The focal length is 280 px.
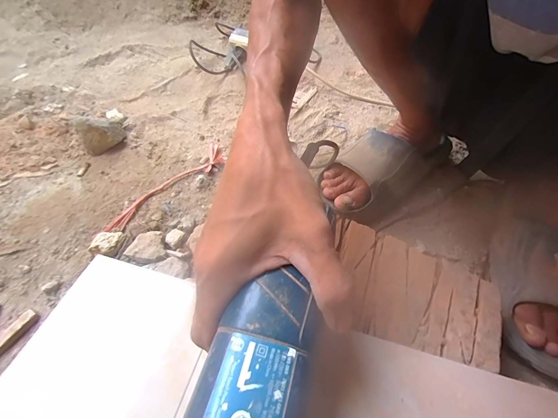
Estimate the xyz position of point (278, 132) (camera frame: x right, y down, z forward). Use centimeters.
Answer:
(0.0, -5.1, 18.9)

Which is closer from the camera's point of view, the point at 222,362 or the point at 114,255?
the point at 222,362

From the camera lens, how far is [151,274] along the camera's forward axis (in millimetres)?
263

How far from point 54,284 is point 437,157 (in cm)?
61.1

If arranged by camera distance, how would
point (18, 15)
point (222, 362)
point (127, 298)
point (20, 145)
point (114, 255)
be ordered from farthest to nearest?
1. point (18, 15)
2. point (20, 145)
3. point (114, 255)
4. point (127, 298)
5. point (222, 362)

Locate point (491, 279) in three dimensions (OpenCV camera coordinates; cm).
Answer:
(27.2, 9.0, 36.3)

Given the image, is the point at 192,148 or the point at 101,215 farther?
the point at 192,148

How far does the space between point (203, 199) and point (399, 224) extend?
31.6cm

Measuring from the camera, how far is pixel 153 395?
8.01 inches

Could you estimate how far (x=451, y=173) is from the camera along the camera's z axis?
508 mm

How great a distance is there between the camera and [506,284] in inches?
13.62

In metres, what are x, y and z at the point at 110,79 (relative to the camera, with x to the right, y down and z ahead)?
(-0.403, -0.309, 0.682)

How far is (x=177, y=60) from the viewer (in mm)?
725

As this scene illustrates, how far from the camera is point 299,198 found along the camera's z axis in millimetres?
170

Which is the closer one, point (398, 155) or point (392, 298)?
point (392, 298)

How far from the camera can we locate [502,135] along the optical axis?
0.295m

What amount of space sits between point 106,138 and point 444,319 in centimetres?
57.3

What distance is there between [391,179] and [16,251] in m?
0.533

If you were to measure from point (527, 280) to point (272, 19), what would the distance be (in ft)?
1.326

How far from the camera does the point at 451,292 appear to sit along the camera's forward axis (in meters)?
0.285

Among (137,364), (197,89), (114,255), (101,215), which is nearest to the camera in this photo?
(137,364)

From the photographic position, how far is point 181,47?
2.495 ft

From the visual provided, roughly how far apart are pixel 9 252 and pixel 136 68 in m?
0.517
